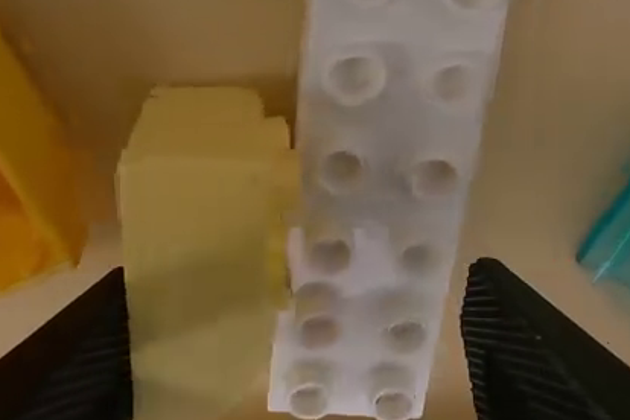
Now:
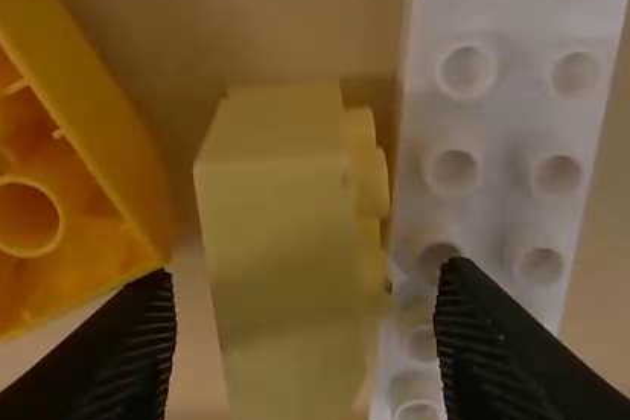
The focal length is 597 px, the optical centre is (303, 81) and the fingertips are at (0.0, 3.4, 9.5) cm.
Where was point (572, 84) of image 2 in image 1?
[452, 92]
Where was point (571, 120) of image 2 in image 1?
[449, 127]
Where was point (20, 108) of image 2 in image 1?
out of view
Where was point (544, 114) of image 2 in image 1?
[425, 120]
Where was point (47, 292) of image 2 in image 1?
out of view
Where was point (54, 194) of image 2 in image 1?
out of view
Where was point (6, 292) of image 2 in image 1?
out of view
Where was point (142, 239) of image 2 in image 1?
[53, 240]
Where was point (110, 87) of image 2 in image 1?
[28, 91]
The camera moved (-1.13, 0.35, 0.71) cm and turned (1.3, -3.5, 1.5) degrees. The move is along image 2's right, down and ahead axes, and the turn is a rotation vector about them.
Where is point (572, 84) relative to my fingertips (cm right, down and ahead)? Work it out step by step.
Same point in image 1: (452, 92)
Lens distortion: small
With the camera's turn undone = (452, 92) rotated by (-1.3, 3.5, -1.5) degrees = (492, 101)
Parallax in x = 492 - 572 = -80 px
Pixels from centre = 492 - 303 = 189 px
Depth = (focal length × move right - pixels from centre × move ahead) / parallax = (597 × (-1.13) - 189 × 0.71) / (-80) = (-674.61 - 134.19) / (-80) = -808.8 / (-80) = 10.1 cm
Right of the camera = (x - centre x) × depth / focal length = (572 - 303) × 10.1 / 597 = 4.6 cm
Down from the camera = (y - centre y) × depth / focal length = (84 - 81) × 10.1 / 597 = 0.1 cm
From the fingertips = (right, down, depth) - fingertips = (4.6, 0.1, 10.1) - (0.0, 3.4, 9.5) = (4.6, -3.3, 0.6) cm
Between the fingers? no
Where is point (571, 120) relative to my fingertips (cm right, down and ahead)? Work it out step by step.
Same point in image 1: (449, 127)
Lens distortion: small
With the camera's turn undone = (449, 127) rotated by (-1.3, 3.5, -1.5) degrees = (490, 137)
Parallax in x = 490 - 571 = -81 px
Pixels from centre = 490 - 303 = 187 px
Depth = (focal length × move right - pixels from centre × move ahead) / parallax = (597 × (-1.13) - 187 × 0.71) / (-81) = (-674.61 - 132.77) / (-81) = -807.38 / (-81) = 10.0 cm
Right of the camera = (x - centre x) × depth / focal length = (571 - 303) × 10.0 / 597 = 4.5 cm
Down from the camera = (y - centre y) × depth / focal length = (120 - 81) × 10.0 / 597 = 0.7 cm
From the fingertips = (right, down, depth) - fingertips = (4.5, 0.7, 10.0) - (0.0, 3.4, 9.5) = (4.5, -2.7, 0.5) cm
Between the fingers? no
